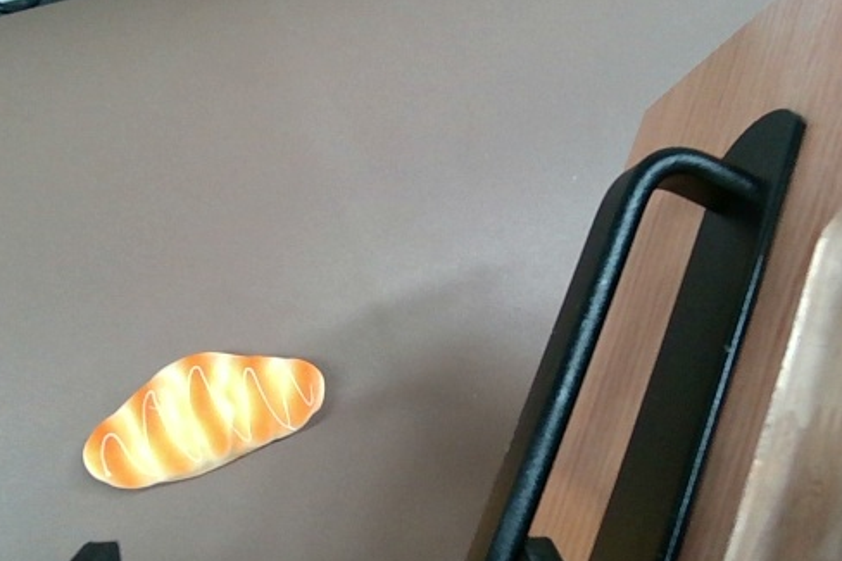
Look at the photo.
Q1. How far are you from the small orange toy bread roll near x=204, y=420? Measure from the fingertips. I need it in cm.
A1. 20.4 cm

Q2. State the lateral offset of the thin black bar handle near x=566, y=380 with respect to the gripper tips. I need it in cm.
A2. 5.6 cm right

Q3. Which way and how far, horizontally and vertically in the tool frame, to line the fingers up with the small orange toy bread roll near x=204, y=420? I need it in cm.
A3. 7.1 cm left; 4.1 cm down

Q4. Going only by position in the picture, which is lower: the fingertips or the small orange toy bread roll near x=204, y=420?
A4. the fingertips

